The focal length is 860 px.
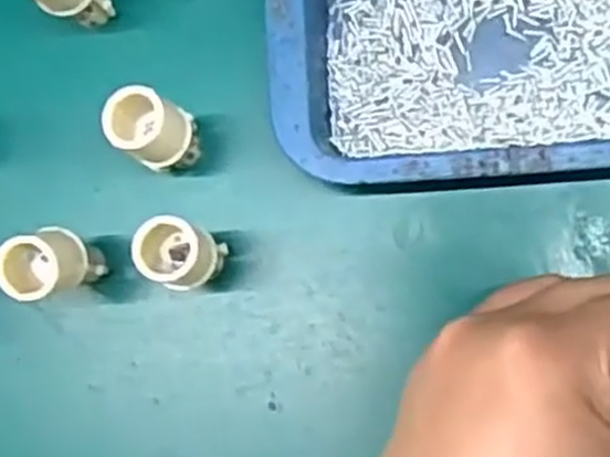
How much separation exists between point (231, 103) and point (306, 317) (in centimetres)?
7.8

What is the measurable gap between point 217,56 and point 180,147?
0.050m

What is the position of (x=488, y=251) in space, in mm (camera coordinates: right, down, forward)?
(60, 7, 277)

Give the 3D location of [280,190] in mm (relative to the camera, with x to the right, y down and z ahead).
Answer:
(-8, -13, 291)

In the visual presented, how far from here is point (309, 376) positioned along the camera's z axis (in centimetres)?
28.0

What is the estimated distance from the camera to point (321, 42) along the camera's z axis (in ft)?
0.927

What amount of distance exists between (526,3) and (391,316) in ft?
0.363

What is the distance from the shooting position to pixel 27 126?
304 mm

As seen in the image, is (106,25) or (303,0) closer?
(303,0)

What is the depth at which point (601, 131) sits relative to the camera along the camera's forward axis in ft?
0.876

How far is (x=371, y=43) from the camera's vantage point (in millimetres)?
282

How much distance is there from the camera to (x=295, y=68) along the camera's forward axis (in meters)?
0.266

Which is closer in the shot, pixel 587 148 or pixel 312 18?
pixel 587 148

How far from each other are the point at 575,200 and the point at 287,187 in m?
0.095

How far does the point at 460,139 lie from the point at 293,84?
2.15 inches

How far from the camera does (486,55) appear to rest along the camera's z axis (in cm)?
27.6

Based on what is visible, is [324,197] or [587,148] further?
[324,197]

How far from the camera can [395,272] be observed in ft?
0.910

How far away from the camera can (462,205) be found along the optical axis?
0.914ft

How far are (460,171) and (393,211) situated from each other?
0.033m

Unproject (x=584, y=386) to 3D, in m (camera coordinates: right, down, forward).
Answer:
(0.065, 0.037, 0.194)
